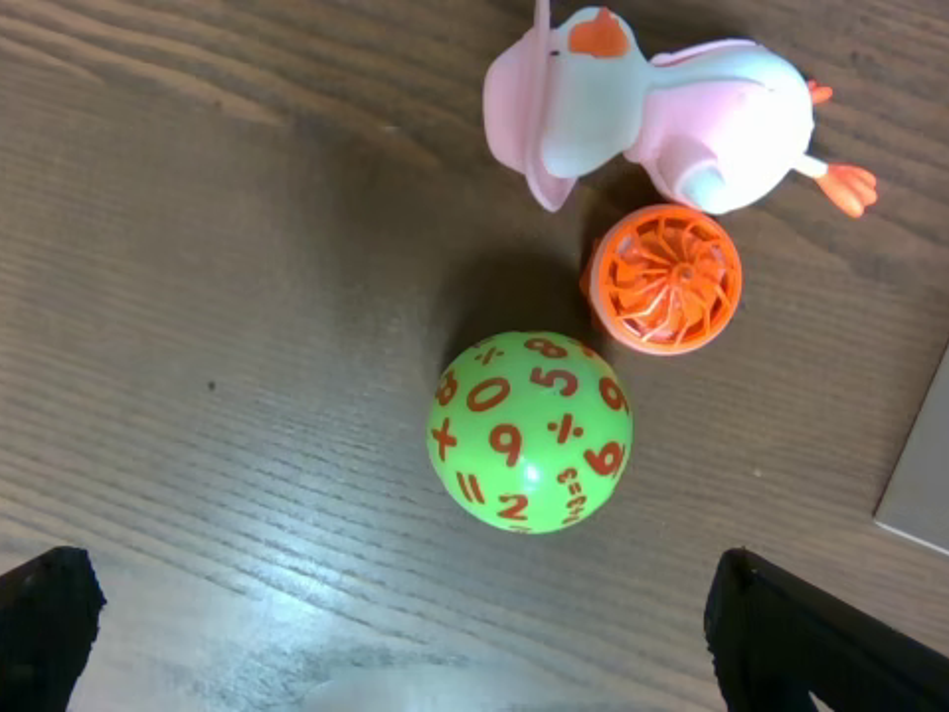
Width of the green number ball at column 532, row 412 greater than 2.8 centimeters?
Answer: yes
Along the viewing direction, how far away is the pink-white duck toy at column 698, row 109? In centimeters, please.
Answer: 19.6 centimeters
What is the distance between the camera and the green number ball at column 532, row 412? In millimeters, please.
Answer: 183 millimeters
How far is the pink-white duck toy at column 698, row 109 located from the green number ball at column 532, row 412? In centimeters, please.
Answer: 10.7 centimeters
